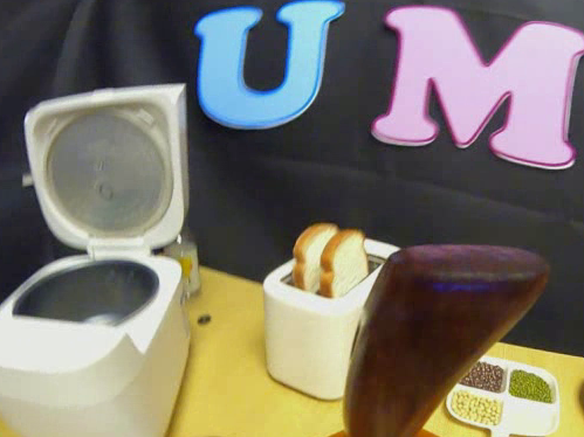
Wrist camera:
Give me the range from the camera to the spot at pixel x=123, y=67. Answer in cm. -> 79.7
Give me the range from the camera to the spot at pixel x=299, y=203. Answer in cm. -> 74.2
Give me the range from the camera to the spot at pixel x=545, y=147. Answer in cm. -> 51.3
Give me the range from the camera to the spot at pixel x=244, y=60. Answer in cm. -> 71.4
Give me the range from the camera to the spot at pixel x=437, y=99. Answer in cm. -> 58.2
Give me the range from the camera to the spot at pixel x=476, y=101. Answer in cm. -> 55.0
